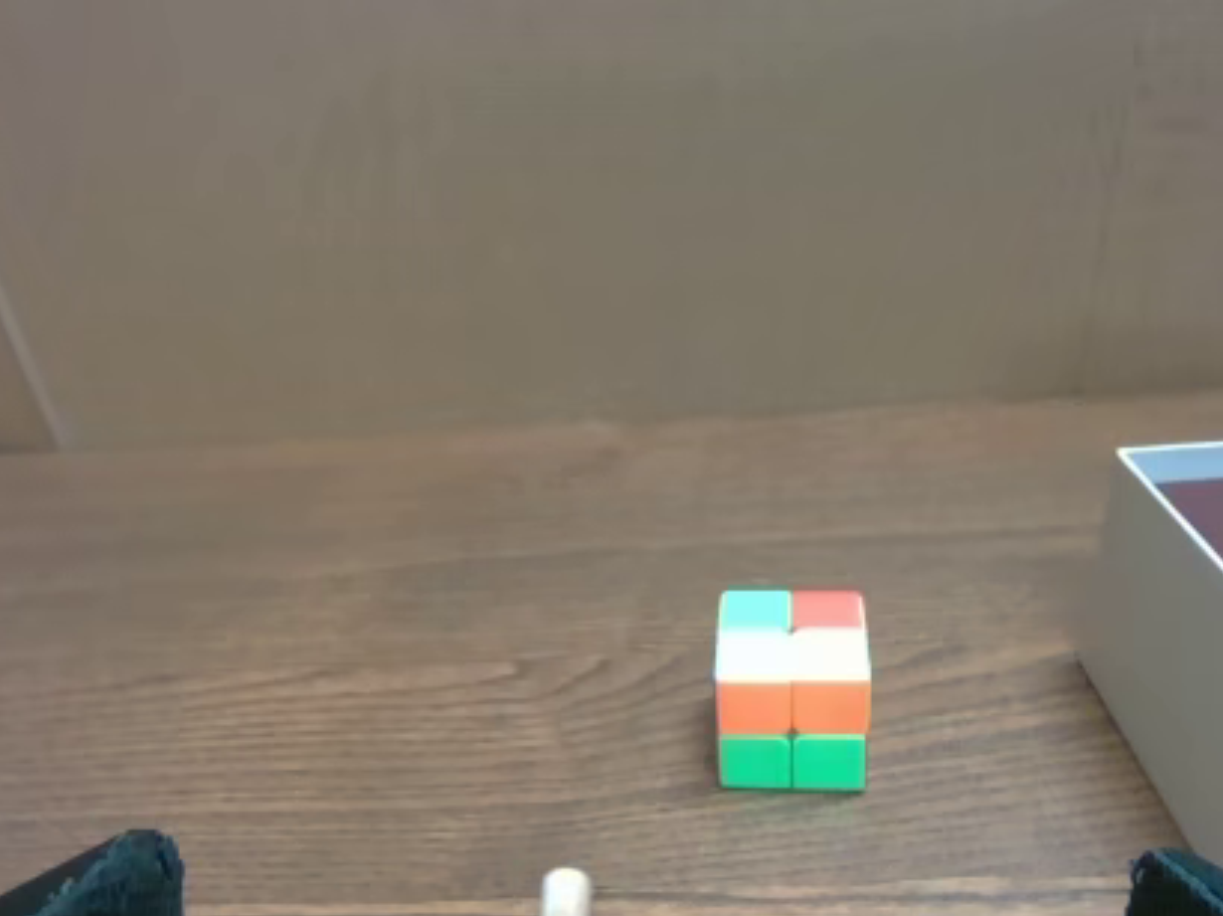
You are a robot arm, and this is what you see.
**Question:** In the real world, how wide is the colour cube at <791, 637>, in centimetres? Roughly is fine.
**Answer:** 5 centimetres

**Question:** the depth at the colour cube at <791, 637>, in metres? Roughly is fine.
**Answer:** 0.32 metres

